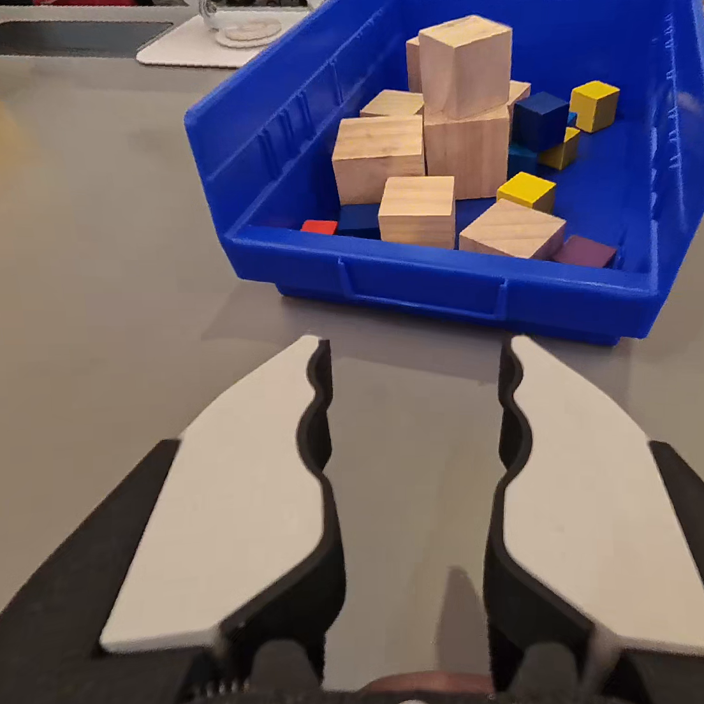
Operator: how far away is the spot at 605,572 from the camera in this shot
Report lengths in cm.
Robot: Around 6.3 cm.
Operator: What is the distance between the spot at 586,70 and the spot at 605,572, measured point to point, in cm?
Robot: Around 43.4 cm.
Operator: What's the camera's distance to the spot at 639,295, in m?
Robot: Around 0.194 m.
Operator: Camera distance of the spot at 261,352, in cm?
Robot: Around 27.8 cm.
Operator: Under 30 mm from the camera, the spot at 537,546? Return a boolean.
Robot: False
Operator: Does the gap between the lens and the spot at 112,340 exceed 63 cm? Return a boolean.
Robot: False
